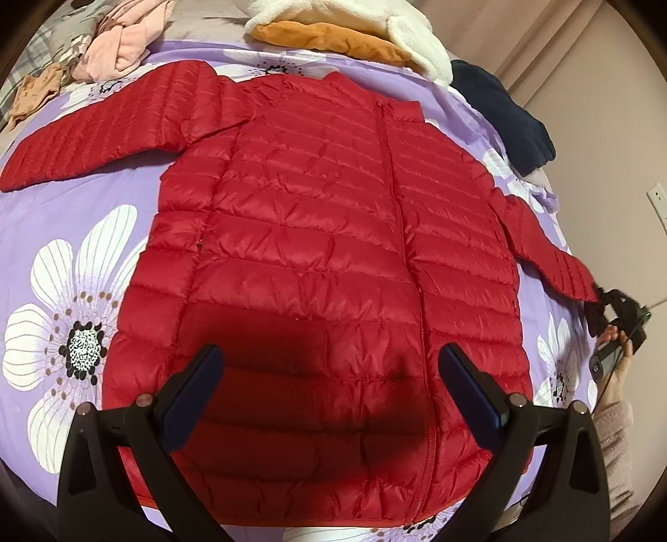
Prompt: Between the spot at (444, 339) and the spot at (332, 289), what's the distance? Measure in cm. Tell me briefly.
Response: ~9.0 cm

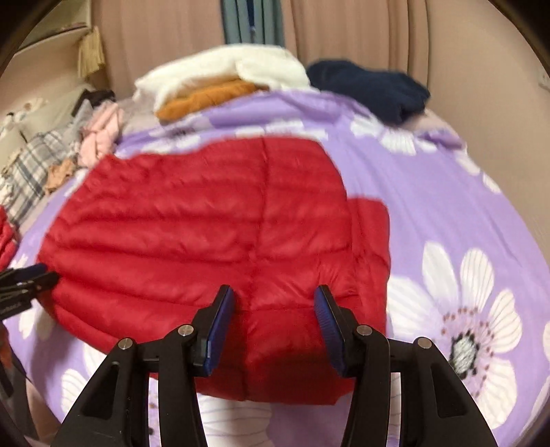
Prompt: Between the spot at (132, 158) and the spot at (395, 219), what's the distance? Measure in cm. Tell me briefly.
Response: ~33.7 cm

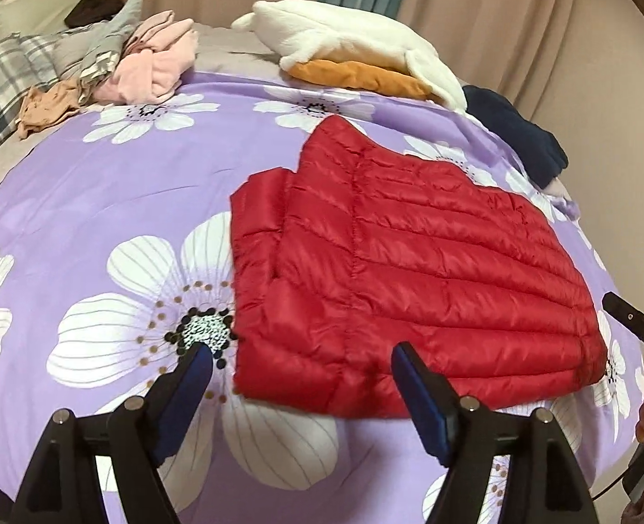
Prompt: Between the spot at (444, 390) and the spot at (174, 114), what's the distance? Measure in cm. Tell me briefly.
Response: ~52.9 cm

